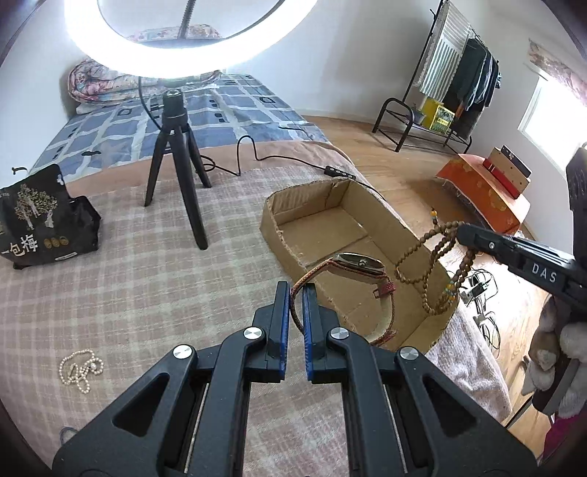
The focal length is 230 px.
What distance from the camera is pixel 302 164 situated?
473 mm

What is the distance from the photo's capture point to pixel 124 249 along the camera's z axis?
9.80 inches

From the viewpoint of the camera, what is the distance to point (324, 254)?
31.2cm

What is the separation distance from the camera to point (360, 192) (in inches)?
13.87

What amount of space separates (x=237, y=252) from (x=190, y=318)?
0.360 ft

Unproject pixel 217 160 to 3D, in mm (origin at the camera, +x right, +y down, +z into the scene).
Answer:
(-154, -143, 423)

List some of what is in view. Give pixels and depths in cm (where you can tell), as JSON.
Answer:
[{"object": "pearl necklace", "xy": [79, 369]}, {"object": "watch", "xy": [360, 262], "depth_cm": 11.7}]

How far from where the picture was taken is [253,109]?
2.350ft

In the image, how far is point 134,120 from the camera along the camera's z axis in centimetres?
53.3

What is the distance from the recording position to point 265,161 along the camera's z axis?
0.452m

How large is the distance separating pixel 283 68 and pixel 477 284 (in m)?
1.731

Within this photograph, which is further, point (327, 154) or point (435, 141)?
point (435, 141)

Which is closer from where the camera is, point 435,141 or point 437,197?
point 437,197

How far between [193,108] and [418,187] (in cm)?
130.0

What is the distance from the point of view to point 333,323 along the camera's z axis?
0.084 meters

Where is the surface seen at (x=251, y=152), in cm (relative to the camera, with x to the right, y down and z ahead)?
(-9.2, -16.9, 46.4)

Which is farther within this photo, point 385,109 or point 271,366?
point 385,109

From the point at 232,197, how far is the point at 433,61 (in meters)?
1.874
